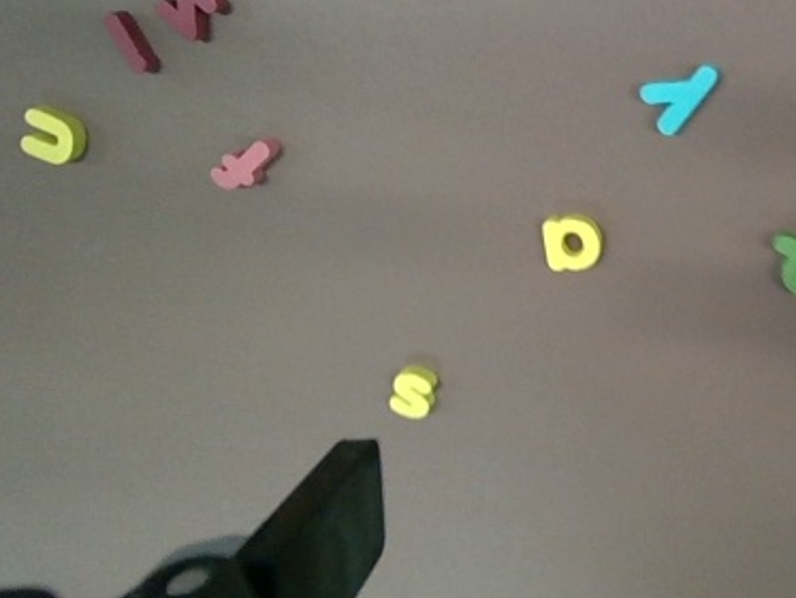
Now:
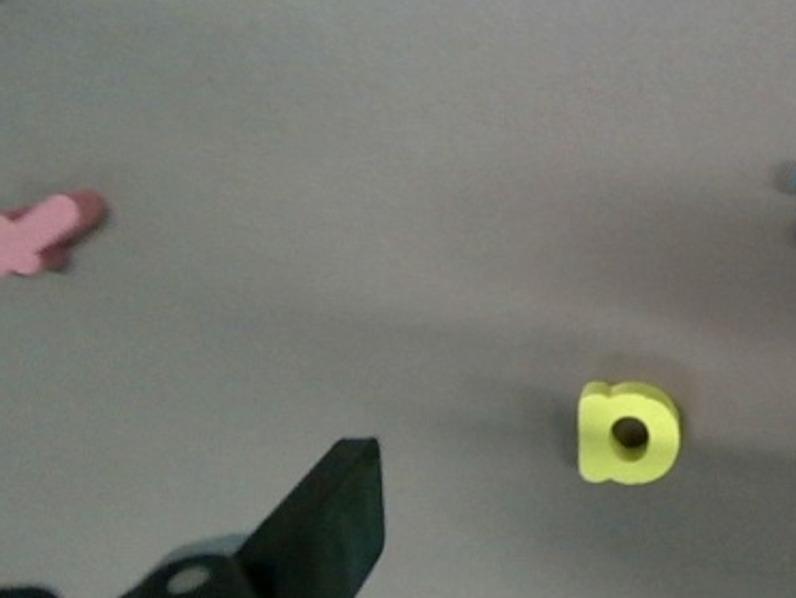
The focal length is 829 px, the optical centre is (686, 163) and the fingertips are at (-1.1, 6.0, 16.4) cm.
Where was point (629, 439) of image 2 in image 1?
[573, 245]
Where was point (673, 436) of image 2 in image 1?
[596, 241]
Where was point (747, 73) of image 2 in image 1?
[608, 37]
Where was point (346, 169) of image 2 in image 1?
[403, 112]
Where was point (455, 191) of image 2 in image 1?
[462, 118]
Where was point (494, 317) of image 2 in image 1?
[491, 185]
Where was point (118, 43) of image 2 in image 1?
[276, 57]
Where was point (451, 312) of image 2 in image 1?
[469, 185]
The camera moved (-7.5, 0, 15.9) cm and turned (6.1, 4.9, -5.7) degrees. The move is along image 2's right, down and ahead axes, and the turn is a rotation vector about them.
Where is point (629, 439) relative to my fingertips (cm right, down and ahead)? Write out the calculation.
Same point in image 1: (573, 245)
Lens distortion: small
Without the rotation = (573, 245) rotated by (-6.1, -4.9, 5.7) degrees = (485, 322)
Shift in x = 485 - 629 = -144 px
Pixels from centre = 485 - 686 = -201 px
Depth = (focal length * move right - pixels from centre * move ahead) / shift = (829 * (-7.5) - (-201) * 15.9) / (-144) = (-6217.5 - (-3195.9)) / (-144) = -3021.6 / (-144) = 21.0 cm
Right of the camera = (x - centre x) * depth / focal length = (629 - 686) * 21.0 / 829 = -1.4 cm
Down from the camera = (y - centre y) * depth / focal length = (439 - 163) * 21.0 / 829 = 7.0 cm
From the fingertips = (right, down, depth) - fingertips = (-1.4, 7.0, 21.0) - (-1.1, 6.0, 16.4) = (-0.3, 1.0, 4.6) cm
If I closed now, would that point be between the fingertips? no
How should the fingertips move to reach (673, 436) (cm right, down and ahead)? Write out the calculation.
Same point in image 1: (596, 241)
Lens distortion: small
Without the rotation = (596, 241) rotated by (-6.1, -4.9, 5.7) degrees = (509, 320)
Shift in x = 509 - 673 = -164 px
Pixels from centre = 509 - 686 = -177 px
Depth = (focal length * move right - pixels from centre * move ahead) / shift = (829 * (-7.5) - (-177) * 15.9) / (-164) = (-6217.5 - (-2814.3)) / (-164) = -3403.2 / (-164) = 20.8 cm
Right of the camera = (x - centre x) * depth / focal length = (673 - 686) * 20.8 / 829 = -0.3 cm
Down from the camera = (y - centre y) * depth / focal length = (436 - 163) * 20.8 / 829 = 6.8 cm
From the fingertips = (right, down, depth) - fingertips = (-0.3, 6.8, 20.8) - (-1.1, 6.0, 16.4) = (0.8, 0.8, 4.4) cm
If I closed now, would that point be between the fingertips? no
